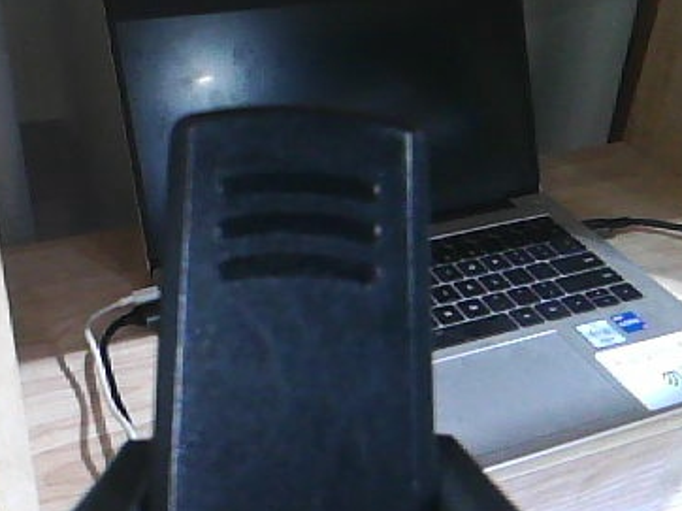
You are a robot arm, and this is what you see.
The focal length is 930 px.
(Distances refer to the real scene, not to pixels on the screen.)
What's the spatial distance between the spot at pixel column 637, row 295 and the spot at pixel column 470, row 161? 15.5 cm
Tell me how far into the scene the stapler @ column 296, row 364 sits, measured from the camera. 9.5 cm
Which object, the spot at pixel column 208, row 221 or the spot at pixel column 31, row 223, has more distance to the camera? the spot at pixel column 31, row 223
